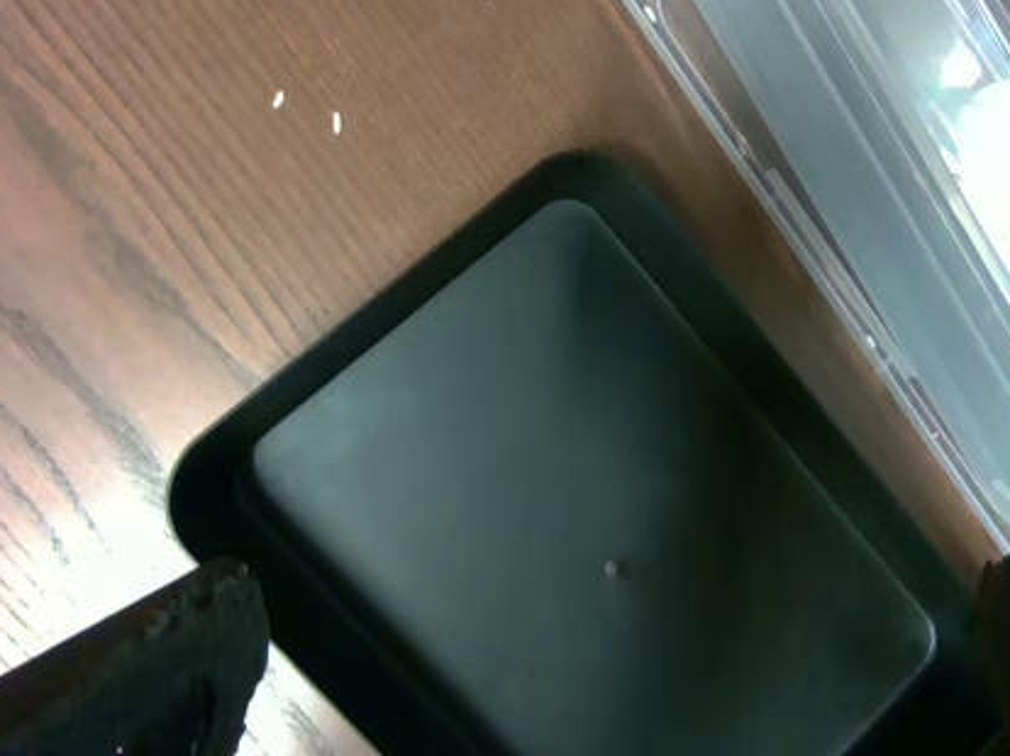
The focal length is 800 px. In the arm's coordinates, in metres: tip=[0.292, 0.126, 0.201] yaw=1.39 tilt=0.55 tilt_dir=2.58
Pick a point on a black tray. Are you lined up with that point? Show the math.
Black tray: pixel (572, 535)
Spot straight below the gripper: (489, 437)
Offset right in the image ≈ 0.032 m
Offset up in the image ≈ -0.038 m
Image right, in the arm's axes = (cos(yaw), sin(yaw)) = (cos(1.39), sin(1.39)) = (0.180, 0.984)
Image up, in the arm's axes = (-sin(yaw), cos(yaw)) = (-0.984, 0.180)
Move = offset right · image right + offset up · image up = 0.032 · (0.180, 0.984) + (-0.038) · (-0.984, 0.180) = (0.043, 0.025) m
Goal = tip + move = (0.292, 0.126) + (0.043, 0.025) = (0.335, 0.151) m
Length of the move = √(0.043² + 0.025²) = 0.050 m
Lined up (within 0.02 m)? 0.050 ≥ 0.02, so no
